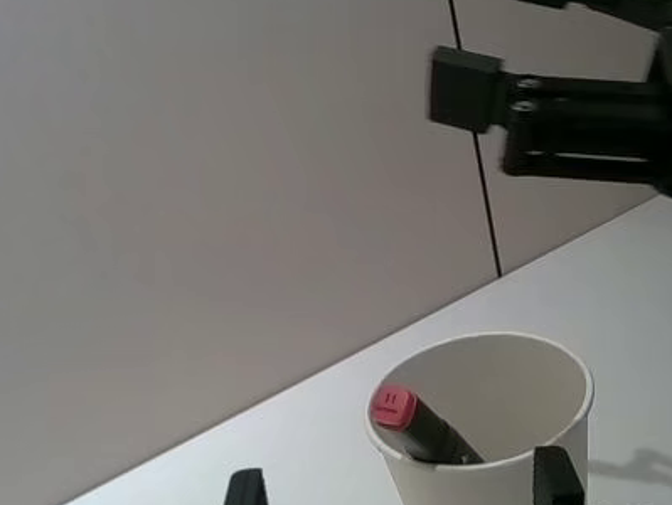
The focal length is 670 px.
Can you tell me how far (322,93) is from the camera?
47.0 centimetres

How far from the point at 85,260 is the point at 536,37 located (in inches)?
15.35

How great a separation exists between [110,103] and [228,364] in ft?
0.640

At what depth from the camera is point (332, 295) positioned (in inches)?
20.11

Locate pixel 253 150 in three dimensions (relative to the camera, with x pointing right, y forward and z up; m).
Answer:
(-0.056, 0.458, 0.069)

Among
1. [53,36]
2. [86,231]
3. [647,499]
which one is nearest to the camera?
[647,499]

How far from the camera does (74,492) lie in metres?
0.451

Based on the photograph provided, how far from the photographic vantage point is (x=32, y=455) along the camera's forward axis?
43.5 centimetres

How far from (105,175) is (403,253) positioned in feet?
0.760

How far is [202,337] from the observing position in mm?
471

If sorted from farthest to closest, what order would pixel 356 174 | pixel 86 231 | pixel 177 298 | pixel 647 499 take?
pixel 356 174 → pixel 177 298 → pixel 86 231 → pixel 647 499

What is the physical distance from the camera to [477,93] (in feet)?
0.546

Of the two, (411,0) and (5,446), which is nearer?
(5,446)

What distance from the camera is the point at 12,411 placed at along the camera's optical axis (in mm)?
424

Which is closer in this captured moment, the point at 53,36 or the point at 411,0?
the point at 53,36

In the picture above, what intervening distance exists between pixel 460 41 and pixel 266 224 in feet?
0.682

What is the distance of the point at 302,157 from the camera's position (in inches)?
18.67

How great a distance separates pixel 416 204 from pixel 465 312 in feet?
0.317

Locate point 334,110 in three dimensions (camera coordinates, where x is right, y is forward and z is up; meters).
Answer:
(-0.001, 0.478, 0.102)

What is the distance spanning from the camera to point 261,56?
445mm

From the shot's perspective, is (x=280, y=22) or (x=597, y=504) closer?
(x=597, y=504)

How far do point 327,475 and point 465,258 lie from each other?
0.778ft

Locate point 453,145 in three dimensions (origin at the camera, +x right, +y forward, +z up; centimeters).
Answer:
(9.5, 53.0, 8.6)
